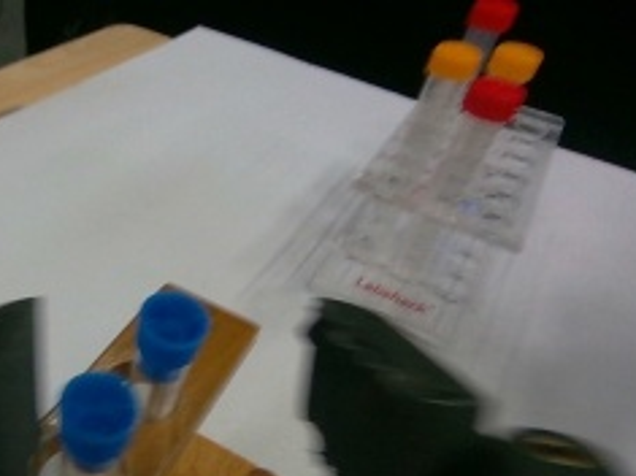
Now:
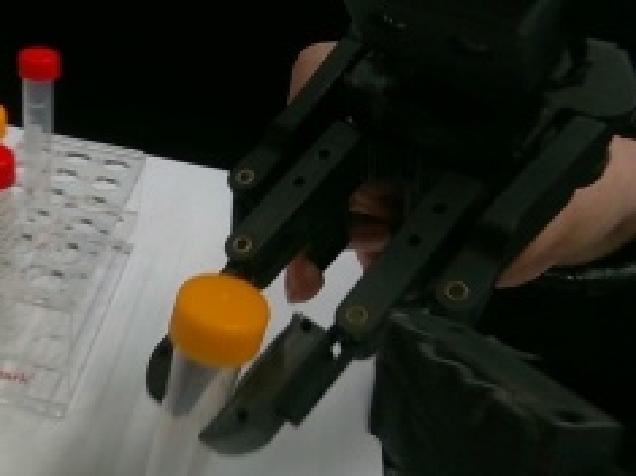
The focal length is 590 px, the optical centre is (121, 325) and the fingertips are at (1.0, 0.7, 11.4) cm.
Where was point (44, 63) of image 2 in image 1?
[501, 14]
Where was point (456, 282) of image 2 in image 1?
out of view
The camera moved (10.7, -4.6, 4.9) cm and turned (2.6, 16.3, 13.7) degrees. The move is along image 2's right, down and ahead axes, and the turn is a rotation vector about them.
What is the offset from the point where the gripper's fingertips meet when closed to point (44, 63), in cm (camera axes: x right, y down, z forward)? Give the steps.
Match in image 1: (501, 14)
Lens distortion: small
With the camera's turn undone = (501, 14) rotated by (-2.6, -16.3, -13.7) degrees = (224, 27)
Parallax in x = 224 − 44 = 180 px
Pixels from centre = 224 − 121 = 103 px
Depth = (focal length × move right − pixels from centre × move ahead) ÷ parallax = (590 × 10.7 − 103 × 4.9) ÷ 180 = (6313 − 504.7) ÷ 180 = 5808.3 ÷ 180 = 32.3 cm
Right of the camera = (x − centre x) × depth ÷ focal length = (44 − 121) × 32.3 ÷ 590 = -4.2 cm
Down from the camera = (y − centre y) × depth ÷ focal length = (63 − 325) × 32.3 ÷ 590 = -14.3 cm
Offset = (right, down, depth) − fingertips = (-4.2, -14.3, 32.3) − (1.0, 0.7, 11.4) = (-5.2, -15.0, 20.9) cm
Would closing now pinch that exact spot? no
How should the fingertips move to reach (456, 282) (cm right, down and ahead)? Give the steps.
Match in image 1: out of view, so can't triangulate
Depth by eye ≈ 13.8 cm
Right of the camera = (x − centre x) × depth ÷ focal length = (456 − 121) × 13.8 ÷ 590 = 7.8 cm
Down from the camera = (y − centre y) × depth ÷ focal length = (282 − 325) × 13.8 ÷ 590 = -1.0 cm
Offset = (right, down, depth) − fingertips = (7.8, -1.0, 13.8) − (1.0, 0.7, 11.4) = (6.8, -1.7, 2.4) cm
Would closing now pinch that exact spot? no
